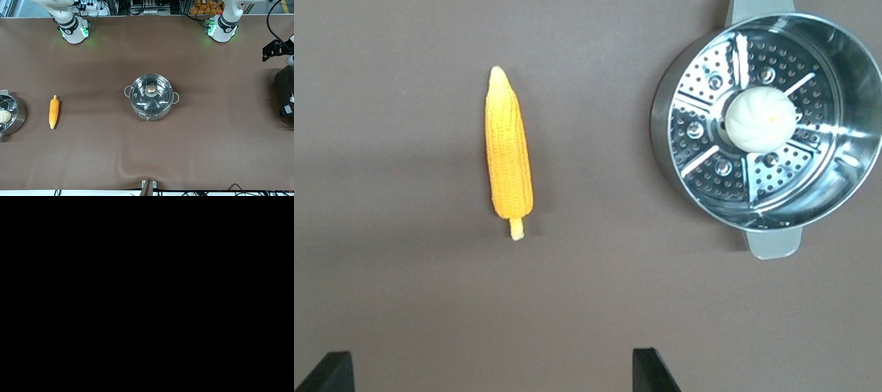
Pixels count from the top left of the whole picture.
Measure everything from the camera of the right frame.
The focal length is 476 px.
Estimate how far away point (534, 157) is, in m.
0.594
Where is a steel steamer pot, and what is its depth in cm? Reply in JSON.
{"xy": [853, 122], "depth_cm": 55.1}
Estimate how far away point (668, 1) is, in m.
0.557
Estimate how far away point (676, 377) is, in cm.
64.6
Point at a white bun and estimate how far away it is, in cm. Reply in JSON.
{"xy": [757, 119], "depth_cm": 53.7}
